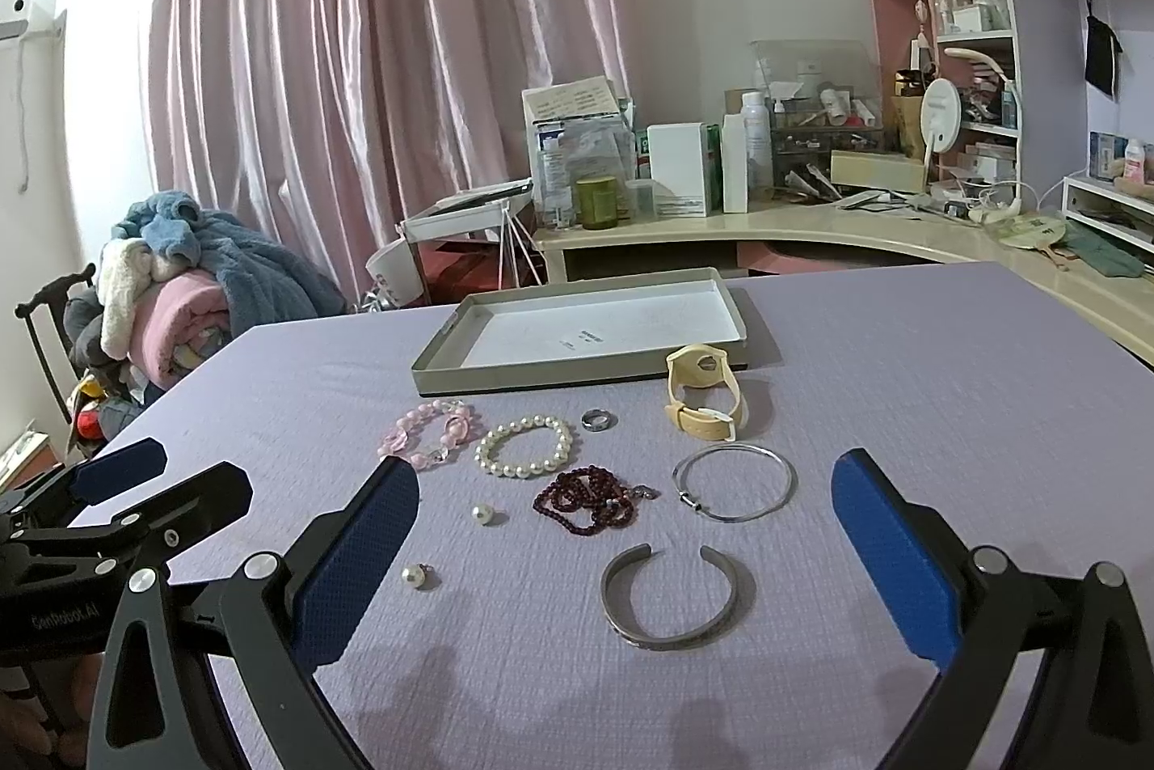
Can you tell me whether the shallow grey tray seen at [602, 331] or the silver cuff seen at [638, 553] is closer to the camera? The silver cuff
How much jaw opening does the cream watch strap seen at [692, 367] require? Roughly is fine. 6 cm
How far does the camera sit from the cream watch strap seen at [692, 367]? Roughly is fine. 38 cm
